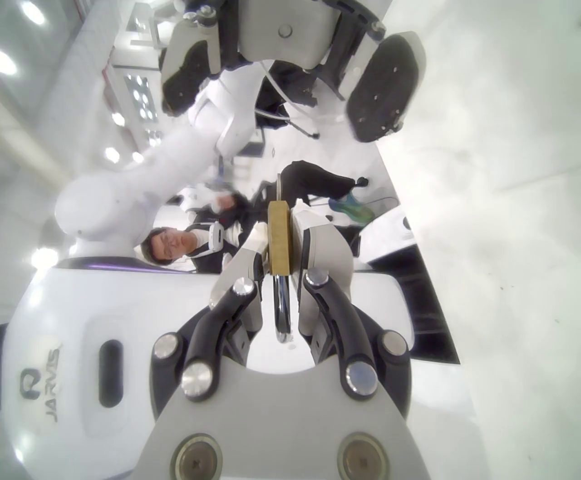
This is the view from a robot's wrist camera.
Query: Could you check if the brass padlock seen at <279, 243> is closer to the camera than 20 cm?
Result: yes
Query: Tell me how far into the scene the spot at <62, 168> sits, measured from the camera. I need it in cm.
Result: 296.6 cm.
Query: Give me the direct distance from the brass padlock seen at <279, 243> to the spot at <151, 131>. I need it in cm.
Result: About 505.6 cm apart.
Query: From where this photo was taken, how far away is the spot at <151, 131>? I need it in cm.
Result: Depth: 403.1 cm.
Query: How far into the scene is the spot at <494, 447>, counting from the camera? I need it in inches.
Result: Somewhere near 8.1 in.
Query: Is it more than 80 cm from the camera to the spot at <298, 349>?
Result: no
